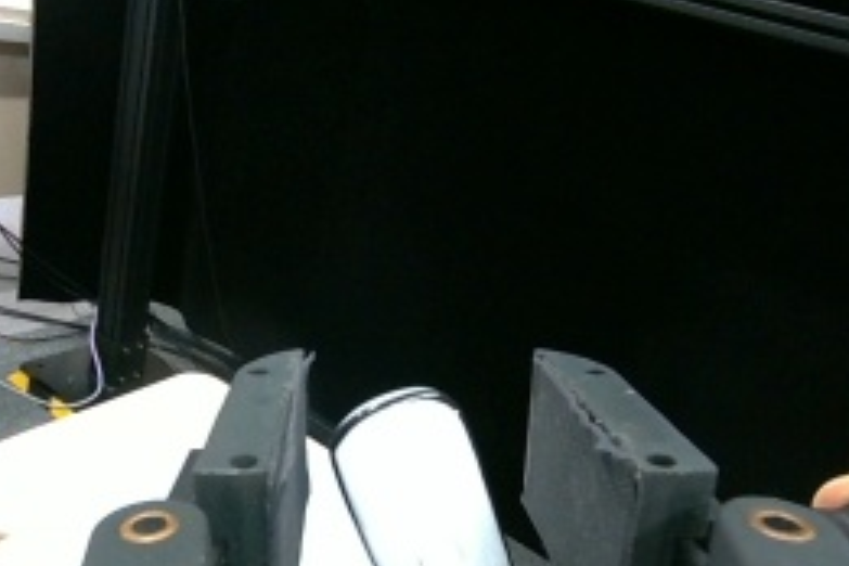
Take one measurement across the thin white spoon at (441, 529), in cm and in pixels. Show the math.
Real span ~ 1.6 cm
Edges: (373, 555), (492, 510)
Span in pixels = sqrt((492 - 373)**2 + (555 - 510)**2) = 127 px
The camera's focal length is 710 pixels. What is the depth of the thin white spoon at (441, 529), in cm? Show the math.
Distance = focal length * real span / span in pixels = 710 * 1.6 / 127 = 8.9 cm
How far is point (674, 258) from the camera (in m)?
1.000
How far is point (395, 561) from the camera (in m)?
0.089
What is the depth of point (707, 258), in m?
0.978
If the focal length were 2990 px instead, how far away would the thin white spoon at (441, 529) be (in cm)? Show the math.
Distance = focal length * real span / span in pixels = 2990 * 1.6 / 127 = 37.7 cm
